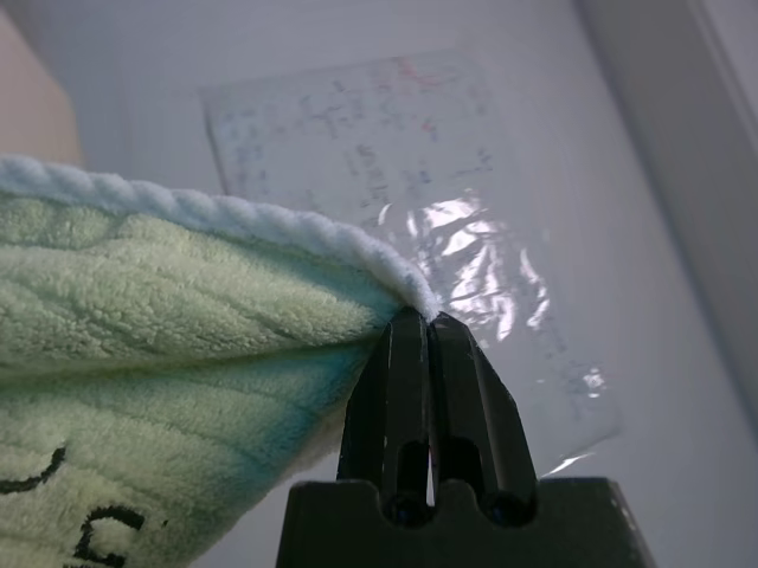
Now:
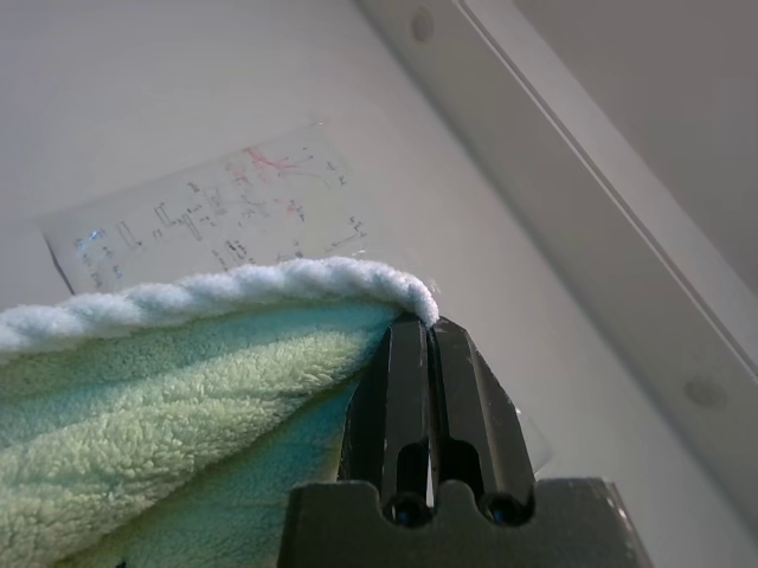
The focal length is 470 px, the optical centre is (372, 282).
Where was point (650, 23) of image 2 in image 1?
out of view
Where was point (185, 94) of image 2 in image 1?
out of view
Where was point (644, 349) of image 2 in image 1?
out of view
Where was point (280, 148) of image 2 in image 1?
[426, 64]
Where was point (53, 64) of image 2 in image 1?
out of view
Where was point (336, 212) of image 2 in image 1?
[468, 139]
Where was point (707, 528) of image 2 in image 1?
out of view
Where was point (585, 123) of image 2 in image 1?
out of view
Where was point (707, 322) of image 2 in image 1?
out of view
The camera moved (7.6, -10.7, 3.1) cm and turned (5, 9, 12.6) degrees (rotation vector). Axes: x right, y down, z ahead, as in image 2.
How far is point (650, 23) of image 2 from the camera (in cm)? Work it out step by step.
Same point in image 1: out of view, so can't triangulate
Depth by eye: about 109.3 cm
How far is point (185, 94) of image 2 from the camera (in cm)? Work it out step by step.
Same point in image 1: out of view, so can't triangulate
Depth by eye: about 121.2 cm
